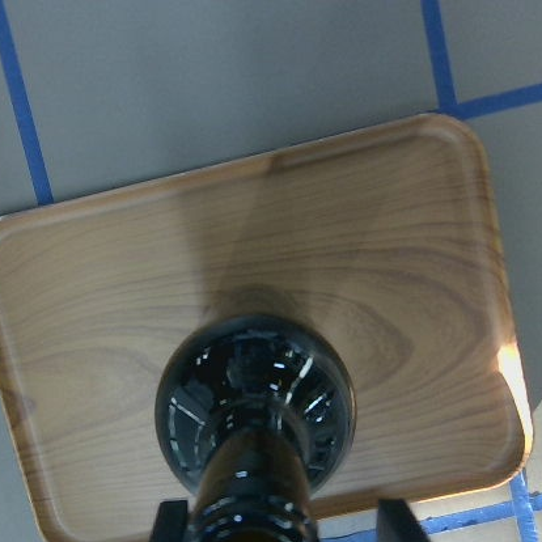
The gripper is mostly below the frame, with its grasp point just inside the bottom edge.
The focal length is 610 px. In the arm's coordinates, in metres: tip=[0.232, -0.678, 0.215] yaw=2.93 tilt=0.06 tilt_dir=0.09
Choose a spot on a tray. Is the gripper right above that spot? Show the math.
Tray: at (115, 303)
Where the gripper would land: (277, 367)
Gap right in the image ≈ -0.098 m
Gap up in the image ≈ 0.039 m
Image right, in the arm's axes = (cos(yaw), sin(yaw)) = (cos(2.93), sin(2.93)) = (-0.978, 0.210)
Image up, in the arm's axes = (-sin(yaw), cos(yaw)) = (-0.210, -0.978)
Move = gap right × image right + gap up × image up = -0.098 × (-0.978, 0.210) + 0.039 × (-0.210, -0.978) = (0.088, -0.059) m
Goal = tip + move = (0.232, -0.678) + (0.088, -0.059) = (0.320, -0.737) m
Distance to move = √(0.088² + (-0.059)²) = 0.106 m
Lined up (within 0.02 m)? 0.106 ≥ 0.02, so no
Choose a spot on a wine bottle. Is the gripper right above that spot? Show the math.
Wine bottle: at (253, 407)
Where the gripper would land: (277, 367)
Gap right in the image ≈ -0.009 m
Gap up in the image ≈ 0.027 m, ignoring height (the point only appears below the landing spot because of the viewpoint)
Image right, in the arm's axes = (cos(yaw), sin(yaw)) = (cos(2.93), sin(2.93)) = (-0.978, 0.210)
Image up, in the arm's axes = (-sin(yaw), cos(yaw)) = (-0.210, -0.978)
Move = gap right × image right + gap up × image up = -0.009 × (-0.978, 0.210) + 0.027 × (-0.210, -0.978) = (0.003, -0.028) m
Goal = tip + move = (0.232, -0.678) + (0.003, -0.028) = (0.235, -0.706) m
Distance to move = √(0.003² + (-0.028)²) = 0.028 m
Lined up (within 0.02 m)? 0.028 ≥ 0.02, so no
